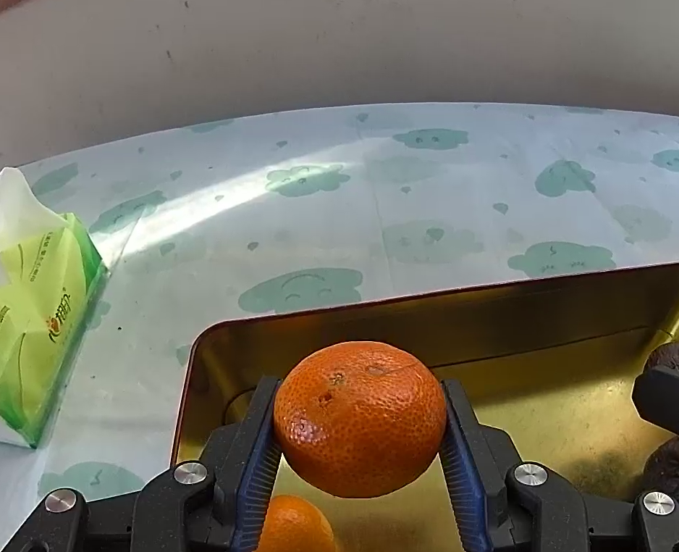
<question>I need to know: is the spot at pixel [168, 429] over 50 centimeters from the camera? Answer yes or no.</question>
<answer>No.</answer>
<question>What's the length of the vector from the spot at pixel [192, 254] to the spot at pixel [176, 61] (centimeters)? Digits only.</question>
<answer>38.2</answer>
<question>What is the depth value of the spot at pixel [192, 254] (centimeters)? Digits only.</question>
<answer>28.4</answer>
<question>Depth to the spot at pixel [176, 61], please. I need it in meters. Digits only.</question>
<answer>0.521</answer>
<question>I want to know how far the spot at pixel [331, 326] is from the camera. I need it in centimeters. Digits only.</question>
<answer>17.6</answer>
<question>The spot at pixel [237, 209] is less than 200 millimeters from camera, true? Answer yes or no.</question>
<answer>No.</answer>
